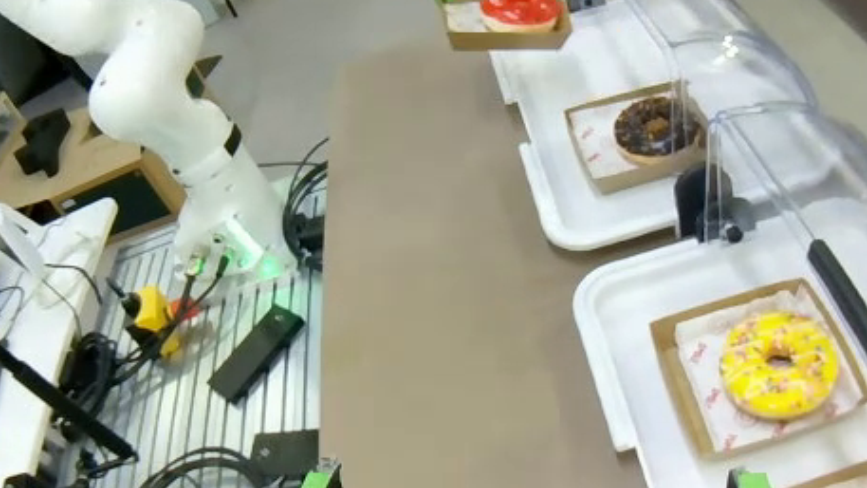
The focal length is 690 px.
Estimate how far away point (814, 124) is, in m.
0.465
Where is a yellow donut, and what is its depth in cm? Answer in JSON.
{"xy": [780, 365], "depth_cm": 50.1}
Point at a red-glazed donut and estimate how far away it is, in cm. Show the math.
Pixel: (518, 4)
Edges: (480, 6), (560, 6)
Size in the image = 560 - 480 = 80 px
Real size: about 9.1 cm
Distance from the camera = focal length * real size / size in the image = 690 * 9.1 / 80 = 78.5 cm
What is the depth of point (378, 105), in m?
0.955
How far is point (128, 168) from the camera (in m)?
2.264
